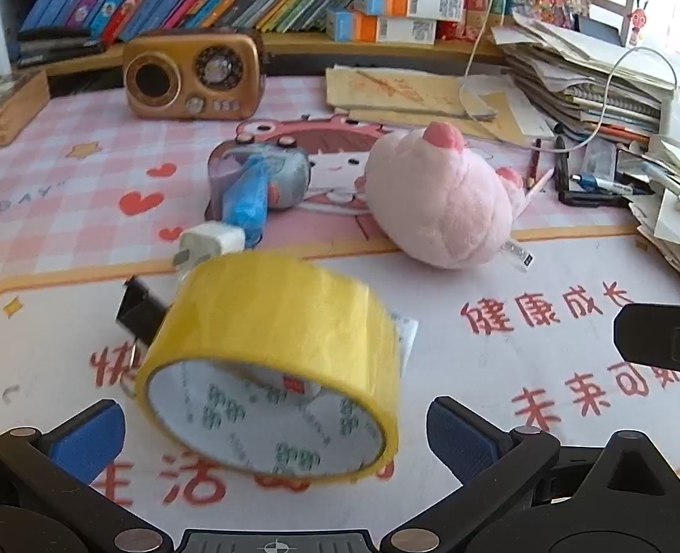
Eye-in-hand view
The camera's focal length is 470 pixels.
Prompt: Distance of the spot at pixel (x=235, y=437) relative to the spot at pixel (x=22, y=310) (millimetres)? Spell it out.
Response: One hundred fifty-six millimetres

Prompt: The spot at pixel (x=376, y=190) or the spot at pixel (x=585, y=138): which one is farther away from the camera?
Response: The spot at pixel (x=585, y=138)

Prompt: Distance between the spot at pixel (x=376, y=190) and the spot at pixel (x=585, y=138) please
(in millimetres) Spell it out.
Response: Three hundred forty-five millimetres

